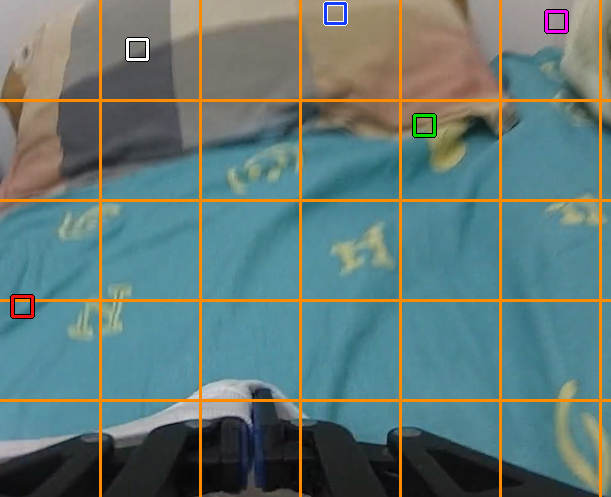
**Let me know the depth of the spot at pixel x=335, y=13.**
544 mm

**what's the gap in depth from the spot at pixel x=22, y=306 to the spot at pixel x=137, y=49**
226 mm

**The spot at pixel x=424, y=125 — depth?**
481 mm

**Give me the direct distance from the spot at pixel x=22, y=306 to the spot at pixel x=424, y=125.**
418 mm

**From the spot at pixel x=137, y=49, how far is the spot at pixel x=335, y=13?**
255 mm

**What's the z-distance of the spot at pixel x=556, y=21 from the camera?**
790 mm

